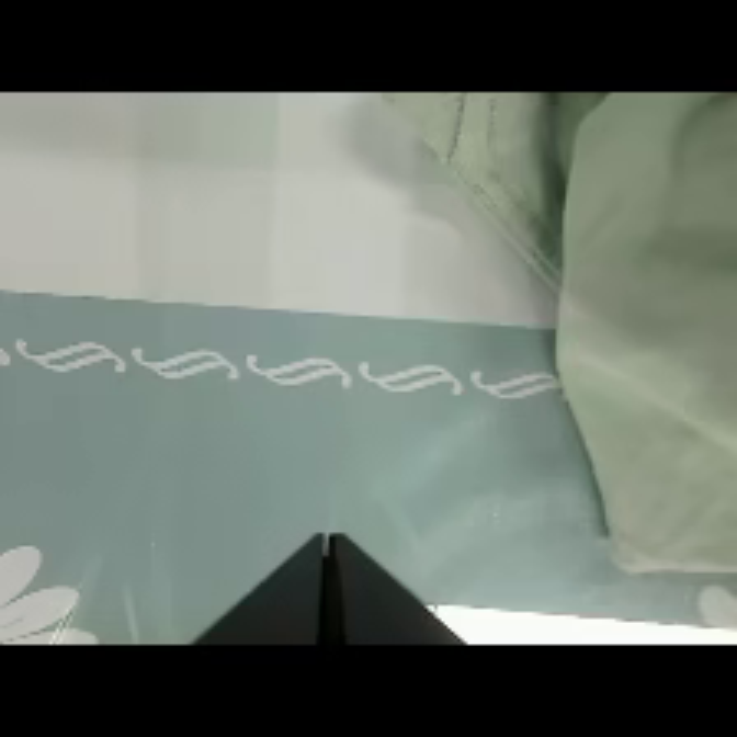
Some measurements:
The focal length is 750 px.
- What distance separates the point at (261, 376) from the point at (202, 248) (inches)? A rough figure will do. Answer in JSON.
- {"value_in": 2}
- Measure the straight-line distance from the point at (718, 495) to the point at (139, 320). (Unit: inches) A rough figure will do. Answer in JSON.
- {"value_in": 8}
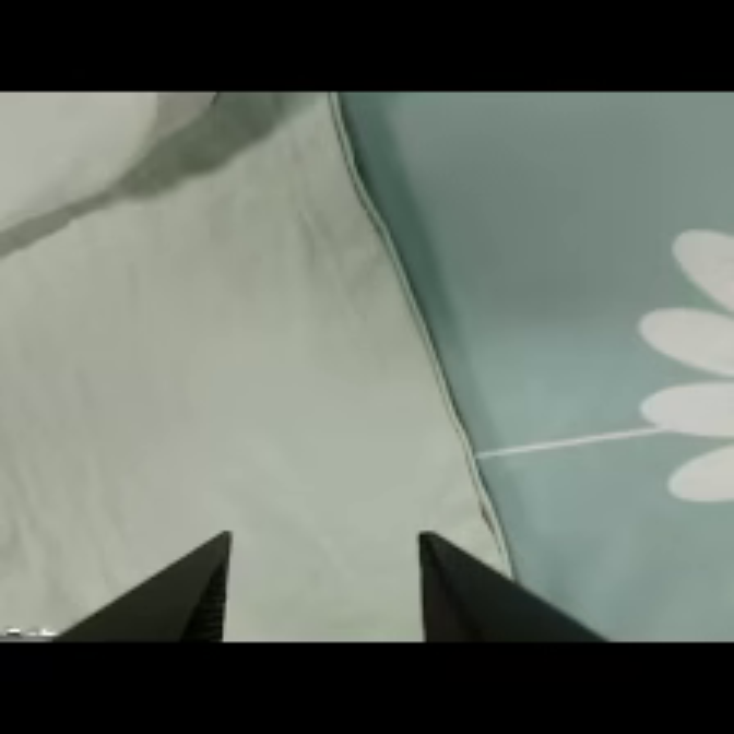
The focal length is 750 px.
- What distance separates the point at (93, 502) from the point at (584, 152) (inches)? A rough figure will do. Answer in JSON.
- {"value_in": 11}
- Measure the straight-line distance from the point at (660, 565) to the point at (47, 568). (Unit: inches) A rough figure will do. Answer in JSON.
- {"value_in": 12}
